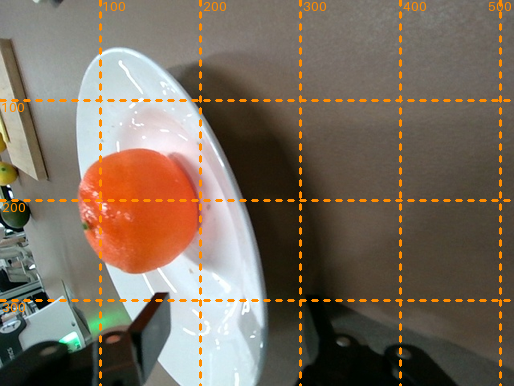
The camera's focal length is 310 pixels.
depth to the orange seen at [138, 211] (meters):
0.167
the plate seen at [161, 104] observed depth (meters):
0.181
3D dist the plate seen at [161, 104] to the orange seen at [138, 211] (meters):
0.063
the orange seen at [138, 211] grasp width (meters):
0.067
